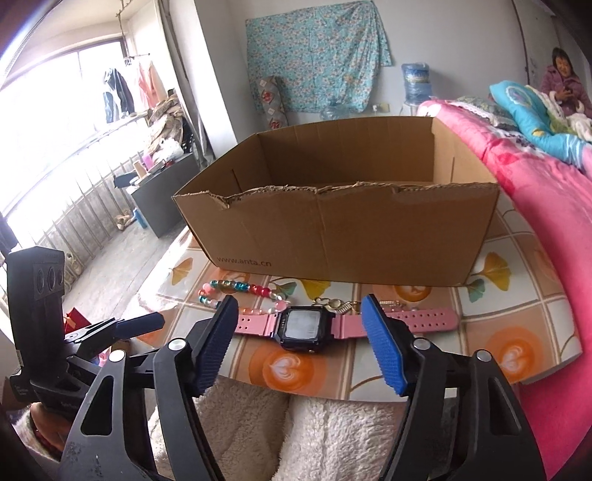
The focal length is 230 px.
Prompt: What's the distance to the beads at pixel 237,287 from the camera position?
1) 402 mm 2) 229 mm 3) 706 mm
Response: 2

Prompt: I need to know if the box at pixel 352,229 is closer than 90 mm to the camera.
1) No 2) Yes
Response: 1

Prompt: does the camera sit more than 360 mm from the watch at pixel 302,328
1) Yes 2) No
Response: 2

